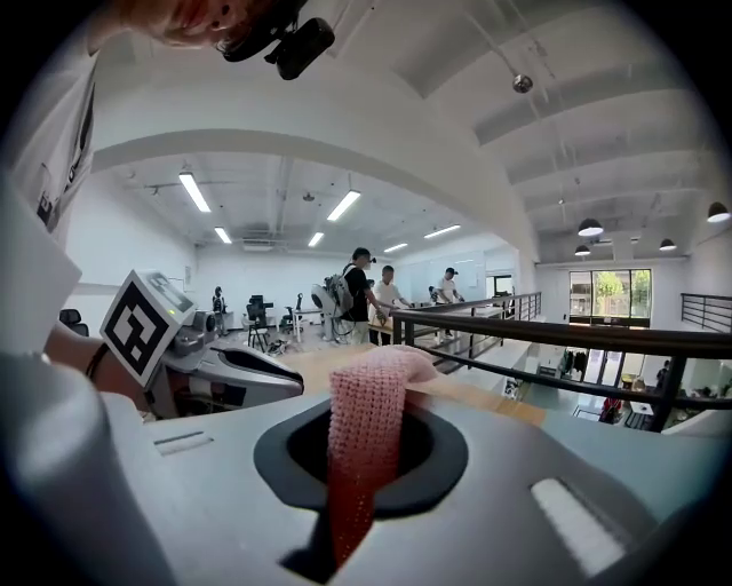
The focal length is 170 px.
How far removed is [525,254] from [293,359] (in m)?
5.919

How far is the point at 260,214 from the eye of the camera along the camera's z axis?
4.051 meters

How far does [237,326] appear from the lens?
5.041 m

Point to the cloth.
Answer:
(366, 422)

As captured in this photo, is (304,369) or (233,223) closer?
(304,369)

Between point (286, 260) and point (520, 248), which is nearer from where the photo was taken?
point (520, 248)

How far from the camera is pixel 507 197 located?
8.907 ft

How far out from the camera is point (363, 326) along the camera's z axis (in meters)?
1.909

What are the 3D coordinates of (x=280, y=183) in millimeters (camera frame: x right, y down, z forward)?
(-1742, -2330, 2979)

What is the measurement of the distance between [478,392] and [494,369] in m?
0.213

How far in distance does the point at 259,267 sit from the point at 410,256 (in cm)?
551.3

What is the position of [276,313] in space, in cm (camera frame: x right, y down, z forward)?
(-310.4, 55.7, 561.3)

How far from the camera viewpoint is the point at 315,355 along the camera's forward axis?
3.771ft

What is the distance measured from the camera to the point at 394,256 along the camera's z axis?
6767mm

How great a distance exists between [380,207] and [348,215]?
1.004 m

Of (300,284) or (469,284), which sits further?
(300,284)

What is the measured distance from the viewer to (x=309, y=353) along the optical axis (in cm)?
119.4

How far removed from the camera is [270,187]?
9.711 ft
